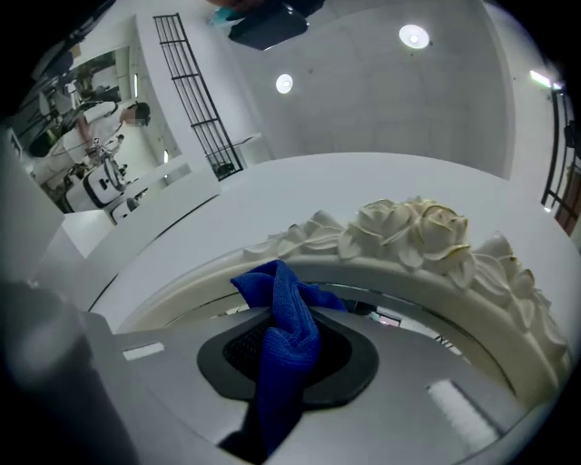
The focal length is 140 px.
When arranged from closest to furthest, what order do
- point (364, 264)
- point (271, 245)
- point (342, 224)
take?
point (364, 264) → point (342, 224) → point (271, 245)

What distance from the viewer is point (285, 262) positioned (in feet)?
0.436

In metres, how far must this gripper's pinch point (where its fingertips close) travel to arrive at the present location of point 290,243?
0.055

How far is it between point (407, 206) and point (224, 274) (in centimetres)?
19.8

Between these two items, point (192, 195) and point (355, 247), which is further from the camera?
point (192, 195)

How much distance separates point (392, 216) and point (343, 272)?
63mm

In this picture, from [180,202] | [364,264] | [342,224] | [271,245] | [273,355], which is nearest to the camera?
[273,355]

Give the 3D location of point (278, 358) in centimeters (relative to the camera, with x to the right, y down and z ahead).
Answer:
(-0.6, 6.8, 6.0)

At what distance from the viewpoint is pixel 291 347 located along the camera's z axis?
0.067 meters

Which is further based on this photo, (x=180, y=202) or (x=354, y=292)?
(x=180, y=202)

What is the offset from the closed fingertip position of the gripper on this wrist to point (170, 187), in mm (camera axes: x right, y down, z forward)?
(-844, -394, 661)

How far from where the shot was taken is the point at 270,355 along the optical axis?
0.063m

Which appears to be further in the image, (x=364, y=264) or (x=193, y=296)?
(x=193, y=296)

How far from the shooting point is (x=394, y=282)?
89 millimetres

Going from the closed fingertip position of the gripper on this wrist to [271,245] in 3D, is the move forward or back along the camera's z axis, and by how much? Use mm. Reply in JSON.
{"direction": "forward", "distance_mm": 43}

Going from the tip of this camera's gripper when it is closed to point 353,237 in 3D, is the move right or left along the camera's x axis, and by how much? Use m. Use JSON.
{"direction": "right", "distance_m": 0.062}

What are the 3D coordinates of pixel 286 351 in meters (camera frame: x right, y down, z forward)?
(-0.002, 0.065, 0.064)

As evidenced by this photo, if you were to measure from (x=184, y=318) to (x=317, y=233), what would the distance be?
0.219 meters

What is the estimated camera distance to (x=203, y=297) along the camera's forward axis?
15.1cm

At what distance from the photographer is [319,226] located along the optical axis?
0.132 m

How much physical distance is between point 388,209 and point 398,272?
0.055 meters

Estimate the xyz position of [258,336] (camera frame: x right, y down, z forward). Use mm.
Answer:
(-19, 60, 69)

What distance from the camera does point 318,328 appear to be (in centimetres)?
7.6

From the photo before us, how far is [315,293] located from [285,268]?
0.031m

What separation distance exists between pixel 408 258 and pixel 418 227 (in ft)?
0.083

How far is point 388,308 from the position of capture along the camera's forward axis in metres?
0.105

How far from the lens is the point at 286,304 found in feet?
0.279
